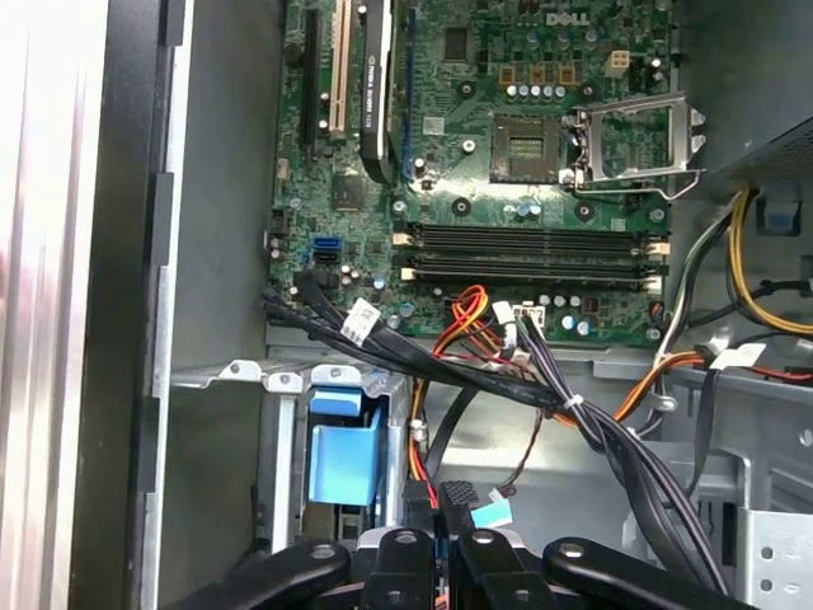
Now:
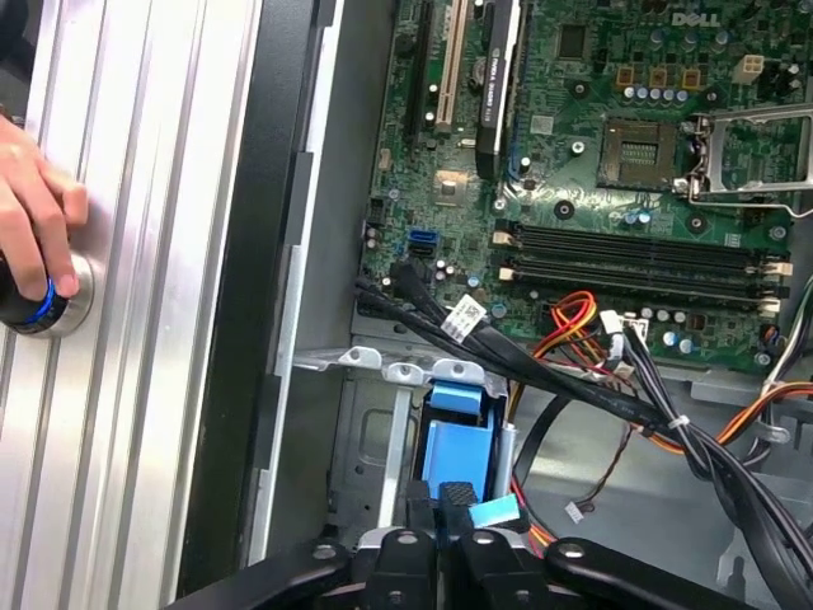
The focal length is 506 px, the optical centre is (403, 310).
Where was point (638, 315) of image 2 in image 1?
[535, 303]
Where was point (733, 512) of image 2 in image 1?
[623, 481]
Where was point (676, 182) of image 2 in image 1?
[562, 173]
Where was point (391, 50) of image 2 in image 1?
[282, 60]
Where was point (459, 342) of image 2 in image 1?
[359, 345]
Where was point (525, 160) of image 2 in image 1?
[418, 161]
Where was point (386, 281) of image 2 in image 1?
[294, 290]
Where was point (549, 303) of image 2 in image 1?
[451, 298]
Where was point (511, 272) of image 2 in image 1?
[412, 271]
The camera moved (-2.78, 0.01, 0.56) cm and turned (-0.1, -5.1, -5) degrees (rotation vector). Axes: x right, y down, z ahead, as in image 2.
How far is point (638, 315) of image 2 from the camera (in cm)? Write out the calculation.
Match in image 1: (535, 303)
Lens distortion: small
Without the rotation = (535, 303) rotated by (0.1, 5.1, 5) degrees = (584, 316)
Parallax in x = 584 - 638 = -54 px
Pixels from centre = 584 - 403 = 181 px
Depth = (focal length × move right - pixels from centre × move ahead) / parallax = (506 × (-2.78) - 181 × 0.56) / (-54) = (-1406.68 - 101.36) / (-54) = -1508.04 / (-54) = 27.9 cm
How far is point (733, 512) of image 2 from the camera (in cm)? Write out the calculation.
Match in image 1: (623, 481)
Lens distortion: small
Without the rotation = (623, 481) rotated by (0.1, 5.1, 5) degrees = (662, 509)
Parallax in x = 662 - 733 = -71 px
Pixels from centre = 662 - 403 = 259 px
Depth = (focal length × move right - pixels from centre × move ahead) / parallax = (506 × (-2.78) - 259 × 0.56) / (-71) = (-1406.68 - 145.04) / (-71) = -1551.72 / (-71) = 21.9 cm
